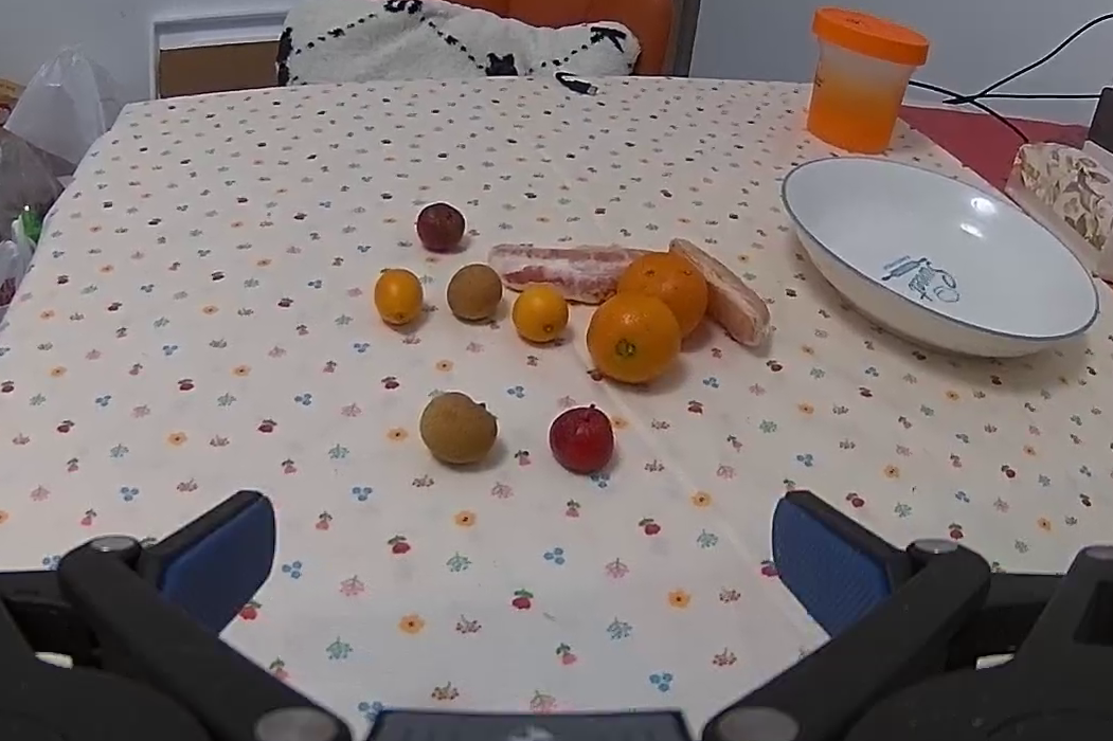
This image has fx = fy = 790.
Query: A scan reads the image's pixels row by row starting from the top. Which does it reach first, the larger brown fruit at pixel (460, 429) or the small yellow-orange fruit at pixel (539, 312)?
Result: The small yellow-orange fruit.
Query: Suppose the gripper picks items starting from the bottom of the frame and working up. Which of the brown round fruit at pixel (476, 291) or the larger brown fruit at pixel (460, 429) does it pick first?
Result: The larger brown fruit.
